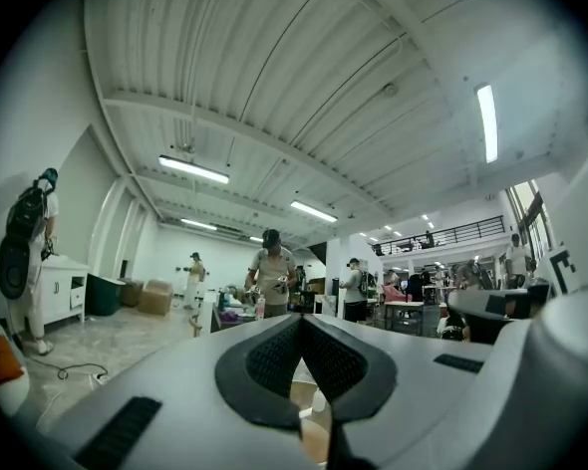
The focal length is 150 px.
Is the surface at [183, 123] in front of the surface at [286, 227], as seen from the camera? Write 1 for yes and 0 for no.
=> 1
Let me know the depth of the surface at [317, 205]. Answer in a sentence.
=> That's 11.4 feet.
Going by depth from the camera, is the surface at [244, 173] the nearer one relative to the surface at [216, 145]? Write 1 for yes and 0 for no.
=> 0
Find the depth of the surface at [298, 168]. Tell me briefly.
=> Looks like 7.8 feet.
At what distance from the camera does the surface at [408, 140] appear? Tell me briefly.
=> About 4.9 feet.
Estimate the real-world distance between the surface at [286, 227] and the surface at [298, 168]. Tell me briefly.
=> Straight line: 8.9 feet.
